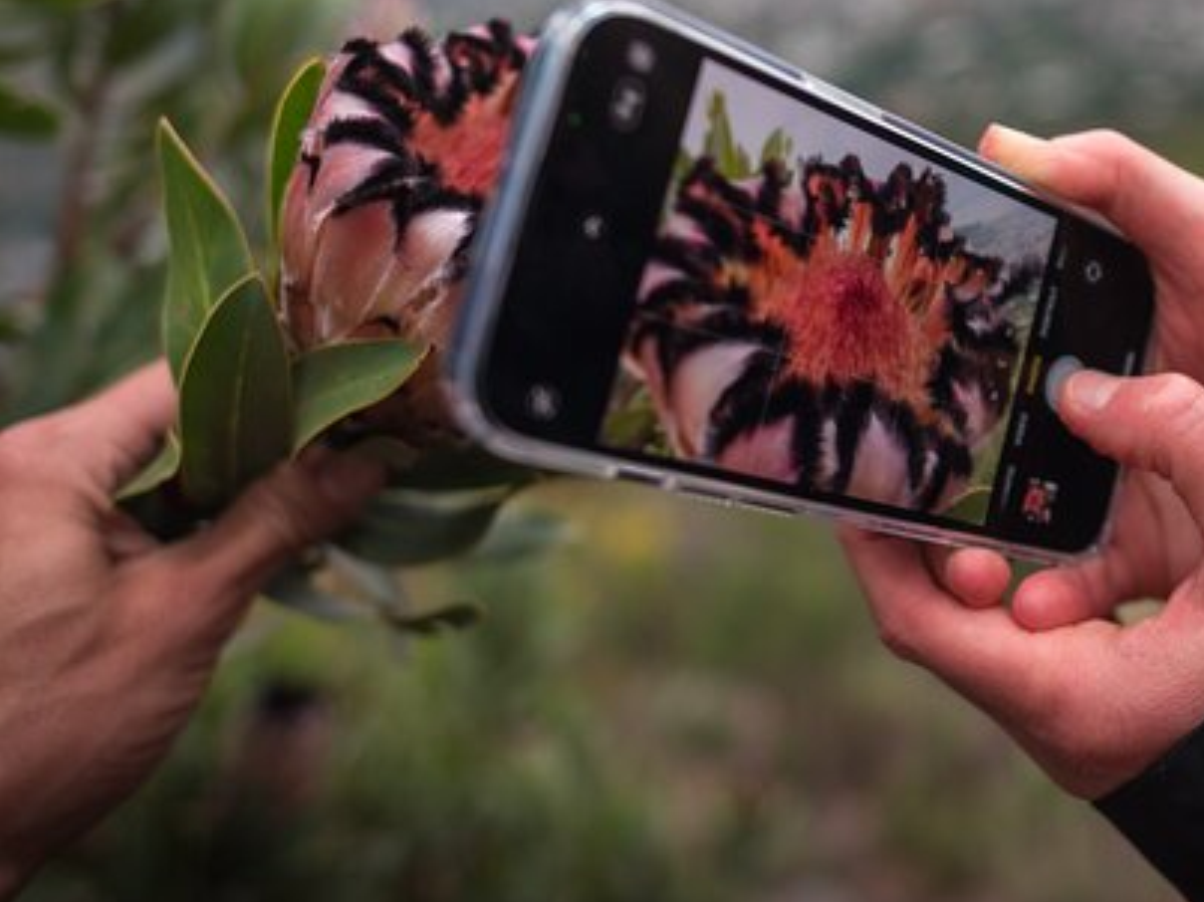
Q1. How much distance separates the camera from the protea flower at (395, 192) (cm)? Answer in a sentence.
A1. The depth is 37cm.

